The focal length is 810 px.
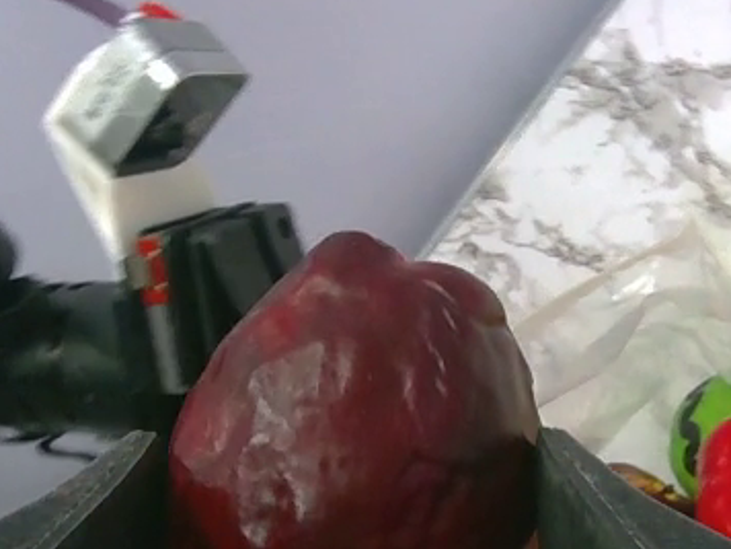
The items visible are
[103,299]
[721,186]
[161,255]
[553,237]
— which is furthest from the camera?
[553,237]

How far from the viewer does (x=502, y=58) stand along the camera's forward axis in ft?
2.363

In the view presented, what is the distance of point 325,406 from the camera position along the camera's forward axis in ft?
0.400

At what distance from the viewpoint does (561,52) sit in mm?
743

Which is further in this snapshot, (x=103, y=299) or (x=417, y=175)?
(x=417, y=175)

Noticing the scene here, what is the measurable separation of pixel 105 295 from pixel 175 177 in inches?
1.91

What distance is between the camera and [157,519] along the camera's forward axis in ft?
0.416

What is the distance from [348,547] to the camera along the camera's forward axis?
116 mm

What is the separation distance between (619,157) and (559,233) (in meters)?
0.070

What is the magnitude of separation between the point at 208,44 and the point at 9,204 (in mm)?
430

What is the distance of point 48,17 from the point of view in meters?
0.575

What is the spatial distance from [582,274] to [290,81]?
0.276 m

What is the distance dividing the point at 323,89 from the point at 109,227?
0.451 meters

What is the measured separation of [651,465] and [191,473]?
1.325 ft

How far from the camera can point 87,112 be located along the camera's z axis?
0.233 meters

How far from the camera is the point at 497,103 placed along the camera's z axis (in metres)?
0.738

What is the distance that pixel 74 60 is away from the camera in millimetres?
592

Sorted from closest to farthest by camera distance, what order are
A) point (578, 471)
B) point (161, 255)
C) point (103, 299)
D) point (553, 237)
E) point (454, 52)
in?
point (578, 471) < point (161, 255) < point (103, 299) < point (553, 237) < point (454, 52)

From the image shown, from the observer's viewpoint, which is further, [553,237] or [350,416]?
[553,237]

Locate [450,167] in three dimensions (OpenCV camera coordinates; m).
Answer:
(0.078, -0.097, 0.748)

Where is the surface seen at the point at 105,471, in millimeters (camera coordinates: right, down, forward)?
(-39, 30, 120)

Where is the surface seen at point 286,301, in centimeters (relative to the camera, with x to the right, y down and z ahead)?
(-1.3, 0.5, 13.8)

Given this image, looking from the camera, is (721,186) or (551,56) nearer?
(721,186)
